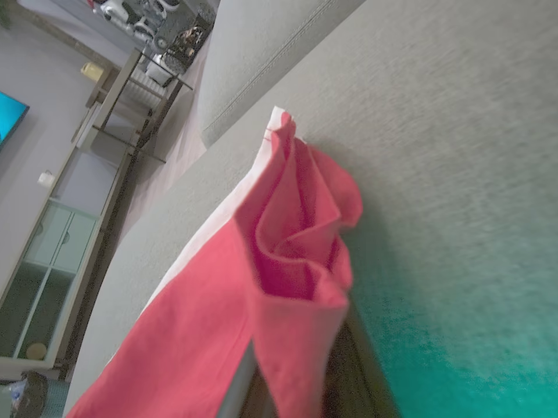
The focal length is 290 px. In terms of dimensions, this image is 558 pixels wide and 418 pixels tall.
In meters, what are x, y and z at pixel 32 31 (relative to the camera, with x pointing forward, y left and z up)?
(2.835, 2.242, 1.619)

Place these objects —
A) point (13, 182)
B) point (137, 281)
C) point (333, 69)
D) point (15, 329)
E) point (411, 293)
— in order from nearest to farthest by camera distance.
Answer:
point (411, 293) < point (333, 69) < point (137, 281) < point (15, 329) < point (13, 182)

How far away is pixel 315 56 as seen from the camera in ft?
0.784

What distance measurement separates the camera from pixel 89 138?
1959 millimetres

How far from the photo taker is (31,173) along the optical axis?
2273 millimetres

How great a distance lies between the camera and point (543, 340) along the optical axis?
0.062 meters

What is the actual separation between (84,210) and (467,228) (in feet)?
8.187

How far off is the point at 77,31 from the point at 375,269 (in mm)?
4118

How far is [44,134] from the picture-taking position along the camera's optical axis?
8.148ft

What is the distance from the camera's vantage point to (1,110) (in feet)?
7.498

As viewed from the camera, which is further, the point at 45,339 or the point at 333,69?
the point at 45,339

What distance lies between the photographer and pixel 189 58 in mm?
3022

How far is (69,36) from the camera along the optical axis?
2959mm

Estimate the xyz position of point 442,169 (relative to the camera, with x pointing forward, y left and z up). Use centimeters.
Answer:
(10.2, -6.1, 1.5)

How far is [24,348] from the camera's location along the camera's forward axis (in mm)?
1649

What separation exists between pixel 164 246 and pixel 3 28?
3.597 metres

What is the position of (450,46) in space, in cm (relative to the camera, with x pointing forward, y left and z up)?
(12.5, -7.6, 7.3)

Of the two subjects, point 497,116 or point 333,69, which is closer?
point 497,116

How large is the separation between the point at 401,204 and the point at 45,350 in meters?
2.289

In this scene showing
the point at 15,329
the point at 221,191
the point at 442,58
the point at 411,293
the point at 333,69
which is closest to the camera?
the point at 411,293

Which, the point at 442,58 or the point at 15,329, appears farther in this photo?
the point at 15,329

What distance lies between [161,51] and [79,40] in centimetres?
82.6

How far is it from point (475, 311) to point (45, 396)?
2.184 meters
